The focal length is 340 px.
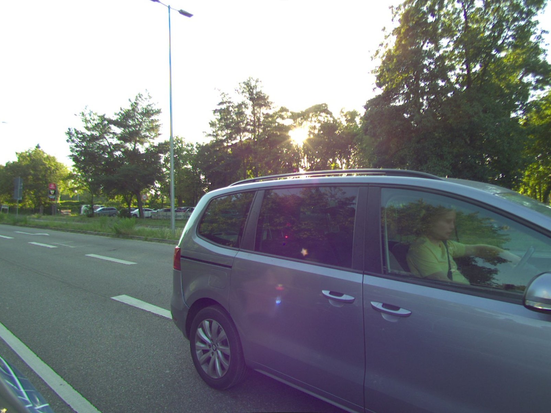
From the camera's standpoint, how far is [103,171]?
39.0 meters

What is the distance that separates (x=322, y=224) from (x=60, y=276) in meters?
7.35

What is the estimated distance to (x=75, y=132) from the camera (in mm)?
37494

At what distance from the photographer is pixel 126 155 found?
4058 cm

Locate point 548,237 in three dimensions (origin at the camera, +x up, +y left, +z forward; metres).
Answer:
(-0.13, -1.19, 1.46)

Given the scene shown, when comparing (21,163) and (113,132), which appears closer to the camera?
(113,132)

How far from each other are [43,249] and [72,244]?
5.36ft

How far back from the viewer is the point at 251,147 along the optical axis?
159ft

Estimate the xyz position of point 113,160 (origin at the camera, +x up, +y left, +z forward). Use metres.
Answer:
(4.99, 18.05, 39.04)

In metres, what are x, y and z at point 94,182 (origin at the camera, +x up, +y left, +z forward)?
(2.46, 19.12, 37.05)

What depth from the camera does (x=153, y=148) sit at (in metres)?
42.3

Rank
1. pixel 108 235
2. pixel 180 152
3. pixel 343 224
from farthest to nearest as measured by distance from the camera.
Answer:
pixel 180 152, pixel 108 235, pixel 343 224

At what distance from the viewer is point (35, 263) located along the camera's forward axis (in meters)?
9.45

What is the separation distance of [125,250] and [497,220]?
1201 cm

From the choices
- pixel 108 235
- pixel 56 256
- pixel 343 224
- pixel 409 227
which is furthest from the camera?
pixel 108 235

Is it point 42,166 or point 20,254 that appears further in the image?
point 42,166

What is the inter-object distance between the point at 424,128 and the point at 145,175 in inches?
1157

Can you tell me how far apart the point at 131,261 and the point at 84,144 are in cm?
3459

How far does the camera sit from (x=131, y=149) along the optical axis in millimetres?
40179

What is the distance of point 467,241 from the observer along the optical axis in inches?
109

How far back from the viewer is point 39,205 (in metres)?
68.0

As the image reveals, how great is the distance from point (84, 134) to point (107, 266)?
36831 millimetres

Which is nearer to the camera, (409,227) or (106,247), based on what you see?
(409,227)
